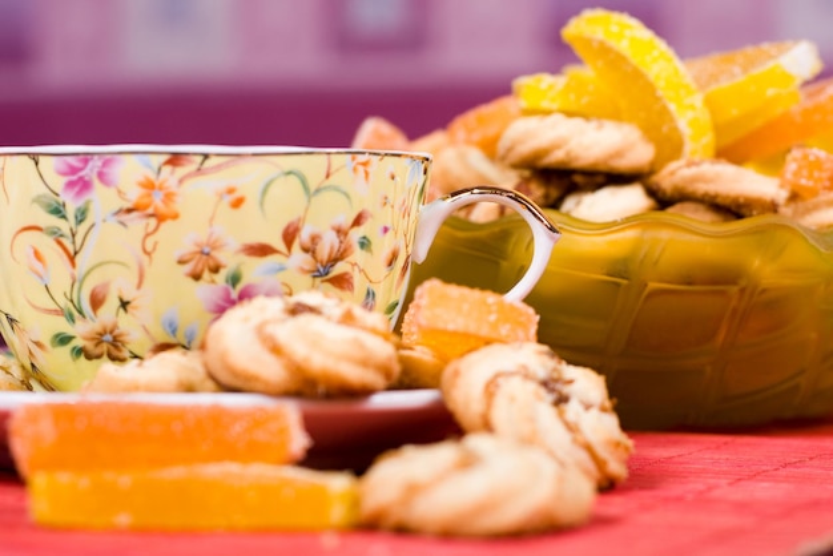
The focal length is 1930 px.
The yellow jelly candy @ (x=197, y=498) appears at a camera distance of 34 cm.
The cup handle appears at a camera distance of 46 cm.
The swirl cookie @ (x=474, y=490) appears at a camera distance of 33 cm.
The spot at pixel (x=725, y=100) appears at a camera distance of 57 cm.
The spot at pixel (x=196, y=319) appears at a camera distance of 43 cm.
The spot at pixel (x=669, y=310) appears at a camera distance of 51 cm.
